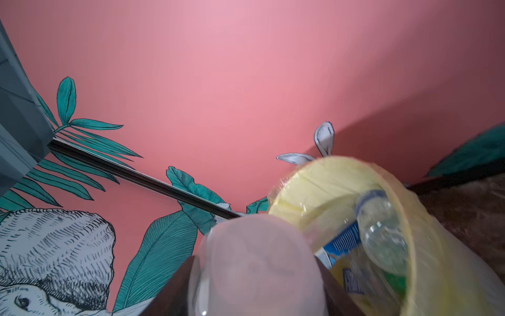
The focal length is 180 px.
- What advance is still needed to bring the fingertips level with the bottle at (370,223)?
a) 56 mm b) 101 mm
- b) 101 mm
- State the lateral offset of the bottle at (370,223) with respect to the gripper tips.
a) 151 mm left b) 151 mm right
- b) 151 mm right
